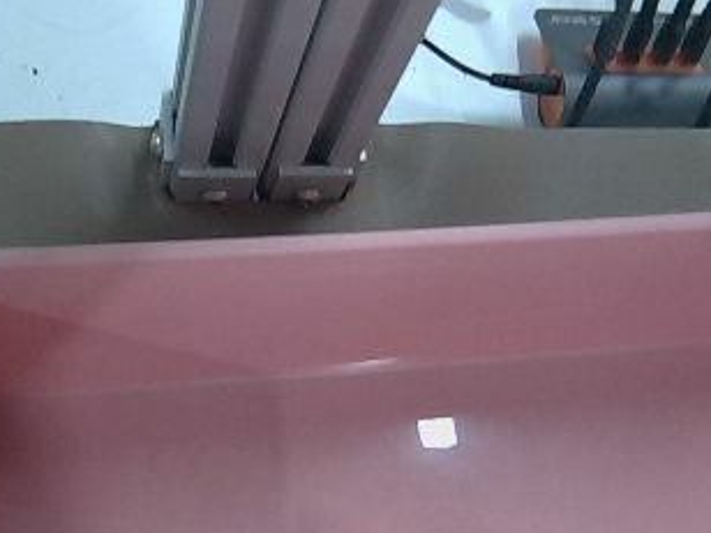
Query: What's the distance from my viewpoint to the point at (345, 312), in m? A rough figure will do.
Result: Maybe 0.31 metres.
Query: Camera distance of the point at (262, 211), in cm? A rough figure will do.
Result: That's 37 centimetres.
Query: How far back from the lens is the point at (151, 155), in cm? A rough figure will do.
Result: Estimated at 37 centimetres.
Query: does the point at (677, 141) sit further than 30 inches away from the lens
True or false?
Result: false
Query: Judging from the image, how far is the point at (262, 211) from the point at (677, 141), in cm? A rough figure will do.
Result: Around 17 centimetres.
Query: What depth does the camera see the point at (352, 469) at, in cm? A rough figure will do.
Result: Maybe 35 centimetres.
